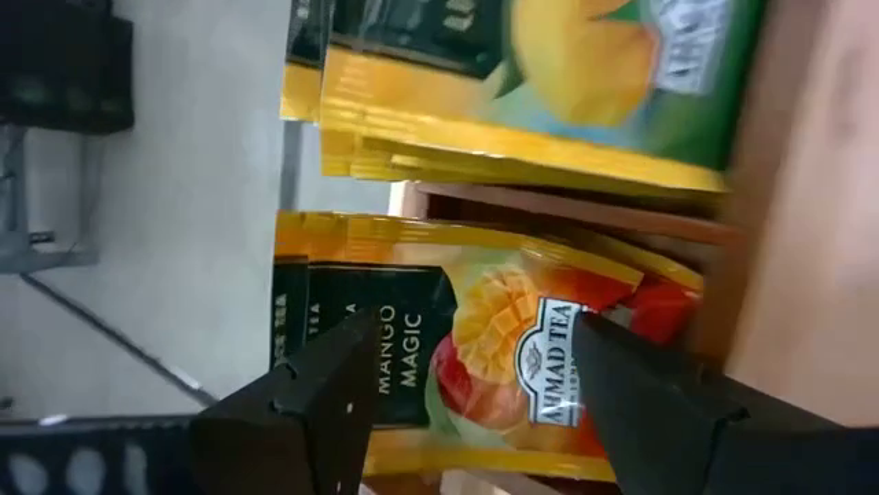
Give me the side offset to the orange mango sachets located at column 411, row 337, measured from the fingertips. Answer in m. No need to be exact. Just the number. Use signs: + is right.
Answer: -0.02
